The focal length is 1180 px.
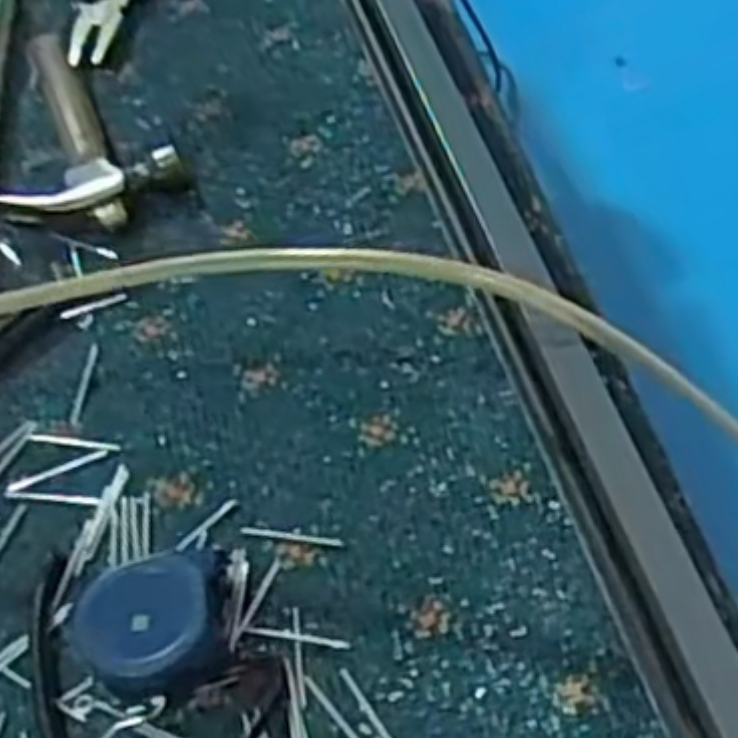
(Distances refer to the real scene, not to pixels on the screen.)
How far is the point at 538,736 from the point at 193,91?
48.5 centimetres

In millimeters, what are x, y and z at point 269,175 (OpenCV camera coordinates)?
(-56, -112, 728)

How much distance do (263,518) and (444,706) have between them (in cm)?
13.7

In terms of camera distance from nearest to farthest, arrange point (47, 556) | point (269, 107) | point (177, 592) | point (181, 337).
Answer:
point (177, 592) → point (47, 556) → point (181, 337) → point (269, 107)

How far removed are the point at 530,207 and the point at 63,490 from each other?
0.292 m

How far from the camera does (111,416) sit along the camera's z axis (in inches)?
25.18

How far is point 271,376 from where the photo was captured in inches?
25.14

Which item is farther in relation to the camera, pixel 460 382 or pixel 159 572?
pixel 460 382

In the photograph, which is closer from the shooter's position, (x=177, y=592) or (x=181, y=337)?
(x=177, y=592)

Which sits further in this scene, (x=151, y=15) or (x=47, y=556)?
(x=151, y=15)

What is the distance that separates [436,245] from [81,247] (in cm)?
20.7

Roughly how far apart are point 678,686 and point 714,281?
1448 mm

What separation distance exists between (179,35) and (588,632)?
0.495 meters

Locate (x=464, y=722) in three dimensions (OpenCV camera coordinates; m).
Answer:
(0.041, 0.153, 0.495)

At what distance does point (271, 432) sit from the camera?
0.616 metres

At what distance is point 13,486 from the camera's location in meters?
0.627

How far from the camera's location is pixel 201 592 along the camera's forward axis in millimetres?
522

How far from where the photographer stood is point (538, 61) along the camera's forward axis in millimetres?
1917

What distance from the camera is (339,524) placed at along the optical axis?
57.3cm

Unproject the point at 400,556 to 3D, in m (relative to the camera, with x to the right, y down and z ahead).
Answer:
(0.015, 0.089, 0.556)

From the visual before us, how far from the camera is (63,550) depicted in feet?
1.953

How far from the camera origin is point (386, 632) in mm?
533

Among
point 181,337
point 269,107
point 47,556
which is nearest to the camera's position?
point 47,556
